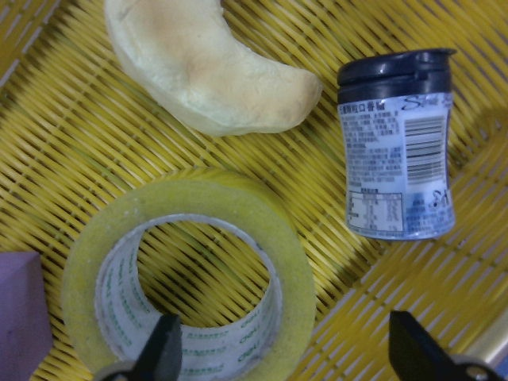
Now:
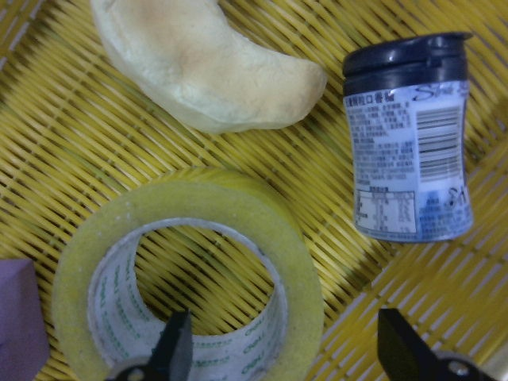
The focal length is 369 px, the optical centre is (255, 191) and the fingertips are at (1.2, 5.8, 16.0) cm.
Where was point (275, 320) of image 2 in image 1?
[270, 312]
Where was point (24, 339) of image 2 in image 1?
[29, 328]
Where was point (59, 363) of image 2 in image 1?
[61, 353]
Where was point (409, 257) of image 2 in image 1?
[396, 255]
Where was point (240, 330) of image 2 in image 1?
[236, 323]
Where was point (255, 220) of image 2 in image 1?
[254, 217]
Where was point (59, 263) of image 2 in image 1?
[70, 254]
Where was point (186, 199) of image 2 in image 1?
[190, 196]
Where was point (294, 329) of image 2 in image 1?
[288, 318]
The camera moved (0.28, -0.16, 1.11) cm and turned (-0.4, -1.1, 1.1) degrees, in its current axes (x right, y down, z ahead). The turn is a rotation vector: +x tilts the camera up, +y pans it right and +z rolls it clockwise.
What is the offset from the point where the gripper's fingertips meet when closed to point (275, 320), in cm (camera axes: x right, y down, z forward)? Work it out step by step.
In image 1: (270, 312)
Lens distortion: small
With the camera's turn undone = (270, 312) rotated by (0.4, 1.1, -1.1) degrees = (279, 309)
Parallax in y = 309 − 320 = -11 px
Pixels from centre = 309 − 191 = 118 px
Depth = (focal length × move down − pixels from centre × move ahead) ÷ parallax = (369 × (-0.16) − 118 × 1.11) ÷ (-11) = (-59.04 − 130.98) ÷ (-11) = -190.02 ÷ (-11) = 17.3 cm
Right of the camera = (x − centre x) × depth ÷ focal length = (275 − 255) × 17.3 ÷ 369 = 0.9 cm
Down from the camera = (y − centre y) × depth ÷ focal length = (320 − 191) × 17.3 ÷ 369 = 6.0 cm
From the fingertips = (right, down, depth) − fingertips = (0.9, 6.0, 17.3) − (1.2, 5.8, 16.0) = (-0.3, 0.2, 1.3) cm
Is that point where the fingertips would close? maybe
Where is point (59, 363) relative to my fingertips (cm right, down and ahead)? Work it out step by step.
In image 1: (61, 353)
Lens distortion: small
With the camera's turn undone = (61, 353) rotated by (0.4, 1.1, -1.1) degrees = (74, 352)
Parallax in x = 74 − 59 = 15 px
Pixels from centre = 74 − 255 = -181 px
Depth = (focal length × move right − pixels from centre × move ahead) ÷ parallax = (369 × 0.28 − (-181) × 1.11) ÷ 15 = (103.32 − (-200.91)) ÷ 15 = 304.23 ÷ 15 = 20.3 cm
Right of the camera = (x − centre x) × depth ÷ focal length = (59 − 255) × 20.3 ÷ 369 = -10.8 cm
Down from the camera = (y − centre y) × depth ÷ focal length = (363 − 191) × 20.3 ÷ 369 = 9.5 cm
From the fingertips = (right, down, depth) − fingertips = (-10.8, 9.5, 20.3) − (1.2, 5.8, 16.0) = (-12.0, 3.7, 4.3) cm
Is that point where the fingertips would close? no
